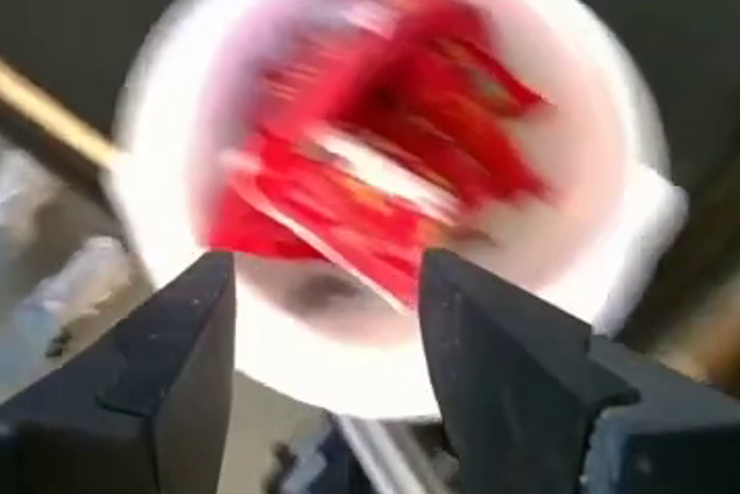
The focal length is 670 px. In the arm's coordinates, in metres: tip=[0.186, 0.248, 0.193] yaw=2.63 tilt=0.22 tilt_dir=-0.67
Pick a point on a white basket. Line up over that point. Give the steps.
White basket: at (571, 17)
Where the gripper would land: (388, 101)
Error right in the picture ≈ 0.046 m
Error up in the picture ≈ 0.034 m
Picture right, in the arm's axes = (cos(yaw), sin(yaw)) = (cos(2.63), sin(2.63)) = (-0.872, 0.490)
Picture up, in the arm's axes = (-sin(yaw), cos(yaw)) = (-0.490, -0.872)
Move = error right * picture right + error up * picture up = 0.046 * (-0.872, 0.490) + 0.034 * (-0.490, -0.872) = (-0.057, -0.007) m
Goal = tip + move = (0.186, 0.248) + (-0.057, -0.007) = (0.129, 0.241) m
Distance to move = sqrt((-0.057)^2 + (-0.007)^2) = 0.057 m
Lined up before the move (within 0.02 m)? 0.057 >= 0.02, so no
